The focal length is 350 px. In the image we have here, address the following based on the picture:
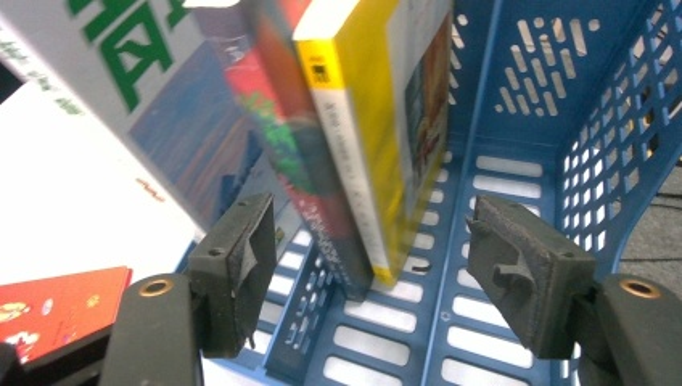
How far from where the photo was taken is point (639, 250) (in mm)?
879

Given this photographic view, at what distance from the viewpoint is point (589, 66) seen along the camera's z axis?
0.24 metres

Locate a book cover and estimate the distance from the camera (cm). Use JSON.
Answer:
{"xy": [103, 73], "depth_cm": 13.5}

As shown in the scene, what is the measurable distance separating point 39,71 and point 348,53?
0.10m

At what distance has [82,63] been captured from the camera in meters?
0.13

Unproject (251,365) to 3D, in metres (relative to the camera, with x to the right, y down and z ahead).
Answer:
(-0.068, 0.133, 0.268)

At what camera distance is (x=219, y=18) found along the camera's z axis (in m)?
0.09

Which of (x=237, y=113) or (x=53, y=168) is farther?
(x=53, y=168)

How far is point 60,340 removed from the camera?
0.967ft

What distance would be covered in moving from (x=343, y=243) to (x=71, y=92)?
14.0 cm

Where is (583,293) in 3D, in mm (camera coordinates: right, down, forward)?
(48, 20, 69)

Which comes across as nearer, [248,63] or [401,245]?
[248,63]

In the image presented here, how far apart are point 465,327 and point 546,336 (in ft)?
0.68

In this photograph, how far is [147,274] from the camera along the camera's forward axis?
329 millimetres

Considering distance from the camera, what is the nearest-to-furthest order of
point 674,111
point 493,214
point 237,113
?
point 493,214
point 674,111
point 237,113

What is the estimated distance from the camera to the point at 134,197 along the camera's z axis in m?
0.38

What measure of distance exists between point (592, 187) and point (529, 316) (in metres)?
0.20

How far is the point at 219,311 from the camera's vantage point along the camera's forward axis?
0.231 ft
